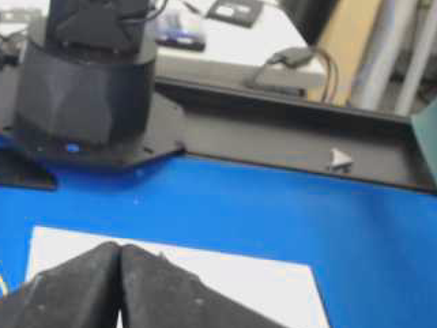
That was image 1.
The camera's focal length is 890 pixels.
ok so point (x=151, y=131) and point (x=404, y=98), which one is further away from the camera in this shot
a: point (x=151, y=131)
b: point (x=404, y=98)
b
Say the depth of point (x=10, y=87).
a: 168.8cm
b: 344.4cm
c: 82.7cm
c
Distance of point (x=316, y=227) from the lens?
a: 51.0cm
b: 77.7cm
b
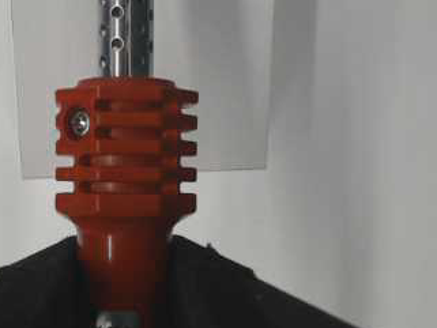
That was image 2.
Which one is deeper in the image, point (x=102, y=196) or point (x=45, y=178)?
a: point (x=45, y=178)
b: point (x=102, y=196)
a
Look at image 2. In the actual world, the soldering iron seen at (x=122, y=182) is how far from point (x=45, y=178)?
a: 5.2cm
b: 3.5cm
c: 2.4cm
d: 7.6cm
d
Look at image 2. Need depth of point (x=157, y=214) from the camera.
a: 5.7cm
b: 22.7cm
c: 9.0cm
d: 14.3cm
d
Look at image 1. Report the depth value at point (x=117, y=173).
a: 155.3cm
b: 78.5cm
b
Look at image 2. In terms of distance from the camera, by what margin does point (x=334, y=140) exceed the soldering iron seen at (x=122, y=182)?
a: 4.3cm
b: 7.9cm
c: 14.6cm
b
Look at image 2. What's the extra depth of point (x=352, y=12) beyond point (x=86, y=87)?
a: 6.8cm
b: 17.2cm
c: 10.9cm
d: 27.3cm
a
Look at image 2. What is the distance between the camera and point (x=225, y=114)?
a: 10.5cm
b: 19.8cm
b
